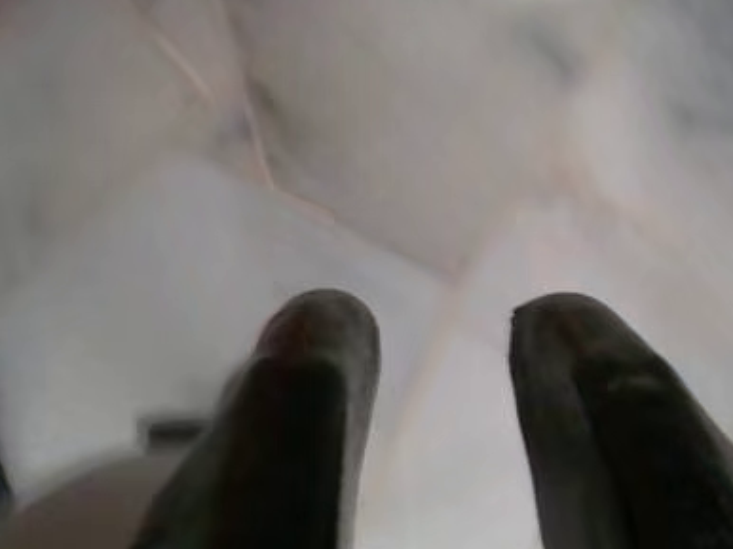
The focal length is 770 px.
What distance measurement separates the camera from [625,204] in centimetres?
63.7

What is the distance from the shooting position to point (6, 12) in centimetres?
61.3

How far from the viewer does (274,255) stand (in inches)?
24.63

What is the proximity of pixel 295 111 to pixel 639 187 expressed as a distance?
293 millimetres

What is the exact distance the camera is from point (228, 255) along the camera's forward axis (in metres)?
0.624

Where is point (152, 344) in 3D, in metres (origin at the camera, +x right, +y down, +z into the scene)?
(-0.173, 0.057, 0.626)

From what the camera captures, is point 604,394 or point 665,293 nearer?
point 604,394

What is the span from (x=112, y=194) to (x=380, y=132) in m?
0.221

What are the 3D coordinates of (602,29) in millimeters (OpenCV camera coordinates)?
(197, -204, 631)

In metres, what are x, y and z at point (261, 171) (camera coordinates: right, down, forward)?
(-0.085, -0.083, 0.623)

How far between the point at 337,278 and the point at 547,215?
18.3 centimetres

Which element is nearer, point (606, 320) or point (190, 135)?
point (606, 320)

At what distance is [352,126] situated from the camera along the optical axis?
24.57 inches

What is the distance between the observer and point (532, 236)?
2.079 feet

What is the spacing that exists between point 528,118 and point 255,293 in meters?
0.267

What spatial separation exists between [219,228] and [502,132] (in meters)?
0.245

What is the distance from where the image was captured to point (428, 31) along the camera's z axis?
0.624m

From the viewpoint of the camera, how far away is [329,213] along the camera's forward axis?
626 millimetres

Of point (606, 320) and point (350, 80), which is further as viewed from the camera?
point (350, 80)

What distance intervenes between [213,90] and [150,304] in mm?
180

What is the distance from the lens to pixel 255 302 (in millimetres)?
627
